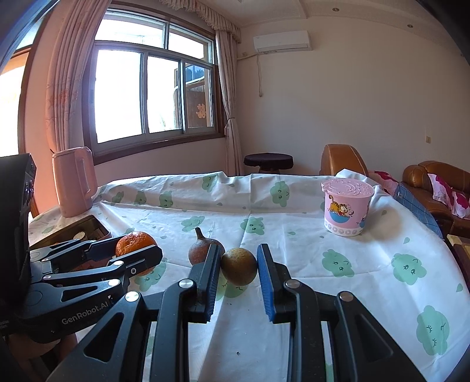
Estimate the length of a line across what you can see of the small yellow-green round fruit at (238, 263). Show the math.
Real span ≈ 2.6 cm
Edges: (238, 247), (238, 286)
Span in the image = 286 - 247 = 39 px
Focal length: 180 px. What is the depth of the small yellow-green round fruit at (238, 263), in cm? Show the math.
Distance = focal length × real span / span in the image = 180 × 2.6 / 39 = 12.0 cm
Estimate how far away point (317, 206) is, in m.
0.374
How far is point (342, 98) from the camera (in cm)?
172.7
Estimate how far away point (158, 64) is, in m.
1.322
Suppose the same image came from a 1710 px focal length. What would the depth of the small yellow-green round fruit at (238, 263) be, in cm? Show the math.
Distance = focal length × real span / span in the image = 1710 × 2.6 / 39 = 114.0 cm
